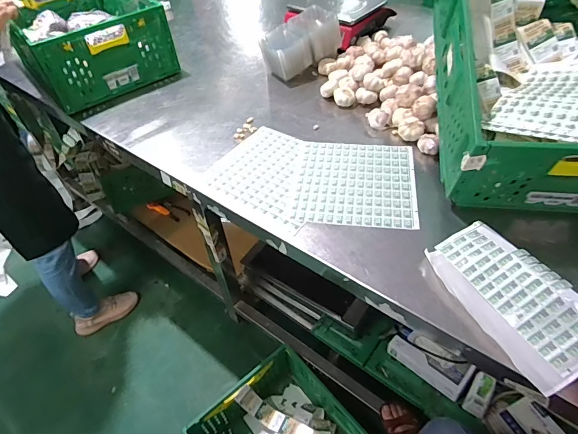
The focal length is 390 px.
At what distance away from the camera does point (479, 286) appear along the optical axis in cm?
66.9

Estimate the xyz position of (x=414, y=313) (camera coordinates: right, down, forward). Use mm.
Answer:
(214, 165, 664)

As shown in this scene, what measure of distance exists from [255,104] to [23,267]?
1375 mm

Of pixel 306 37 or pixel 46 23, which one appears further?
pixel 46 23

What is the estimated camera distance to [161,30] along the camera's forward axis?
120.2cm

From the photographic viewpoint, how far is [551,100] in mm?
719

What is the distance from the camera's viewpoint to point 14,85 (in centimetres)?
131.7

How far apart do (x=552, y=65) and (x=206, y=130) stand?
0.835 m

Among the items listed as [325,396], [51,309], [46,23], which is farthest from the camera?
[51,309]

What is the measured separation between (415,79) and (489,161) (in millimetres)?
477

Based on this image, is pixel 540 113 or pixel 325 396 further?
pixel 325 396

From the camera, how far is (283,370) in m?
1.362

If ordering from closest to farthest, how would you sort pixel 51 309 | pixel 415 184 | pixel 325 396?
pixel 415 184 → pixel 325 396 → pixel 51 309

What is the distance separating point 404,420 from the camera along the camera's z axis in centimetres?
104.3

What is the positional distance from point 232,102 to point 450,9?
63.2 cm

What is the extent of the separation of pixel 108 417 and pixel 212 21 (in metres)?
1.618

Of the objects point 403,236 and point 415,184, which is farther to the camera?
point 415,184

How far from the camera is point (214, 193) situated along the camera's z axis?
894 mm

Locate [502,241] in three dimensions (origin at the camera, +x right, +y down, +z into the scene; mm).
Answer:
(382, 44, 696)

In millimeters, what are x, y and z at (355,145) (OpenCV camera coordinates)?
(168, -180, 975)

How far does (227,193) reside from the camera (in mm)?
891

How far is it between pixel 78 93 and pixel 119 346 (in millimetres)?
937

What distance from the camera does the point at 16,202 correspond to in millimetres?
1157
